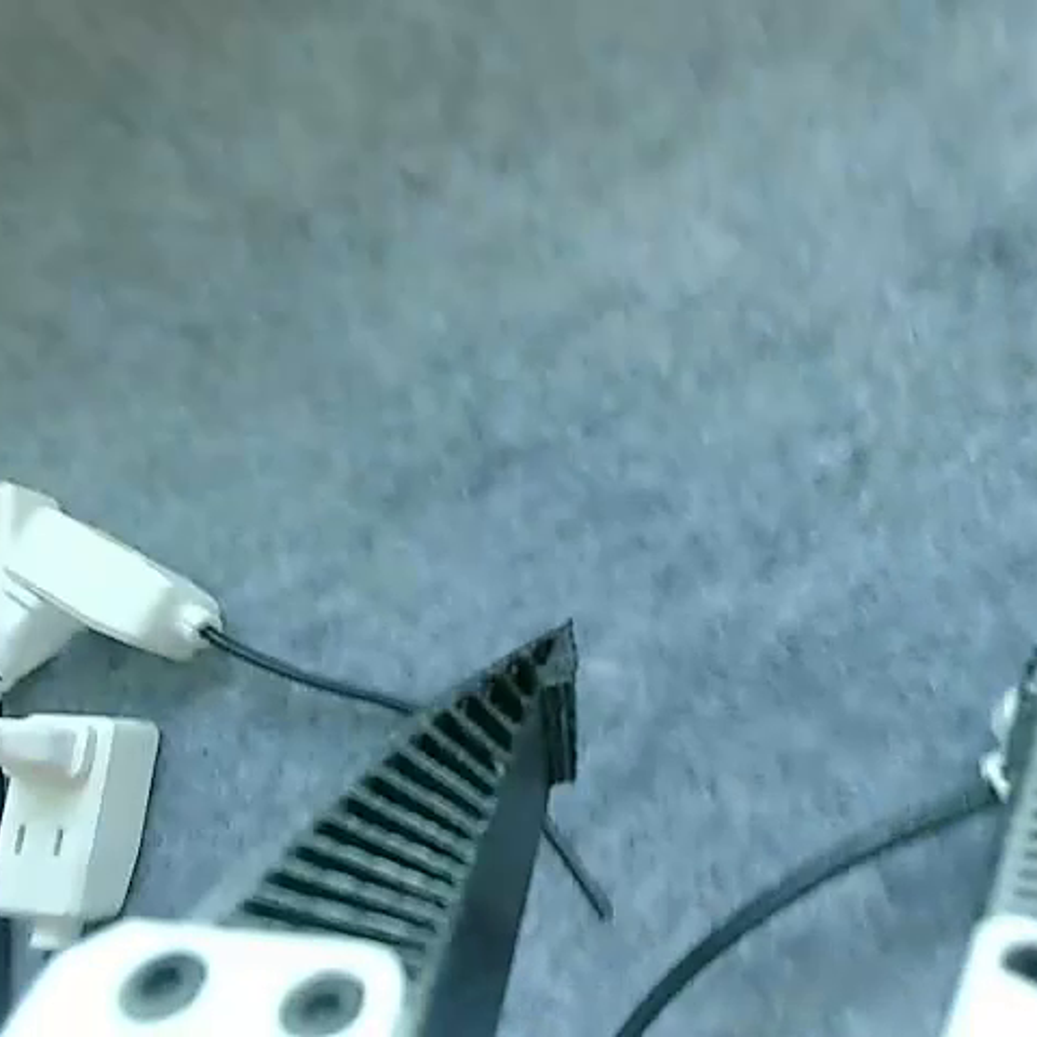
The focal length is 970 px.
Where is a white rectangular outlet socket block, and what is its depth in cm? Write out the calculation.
Pixel: (70, 832)
Edge pixels: (2, 817), (140, 844)
Span in the image = sqrt((140 - 2)^2 + (844 - 817)^2) = 141 px
Physical span ≈ 3.4 cm
Distance from the camera = focal length * physical span / span in the image = 970 * 3.4 / 141 = 23.4 cm
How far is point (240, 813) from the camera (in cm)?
24.9
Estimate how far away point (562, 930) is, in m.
0.216
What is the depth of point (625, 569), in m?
0.237
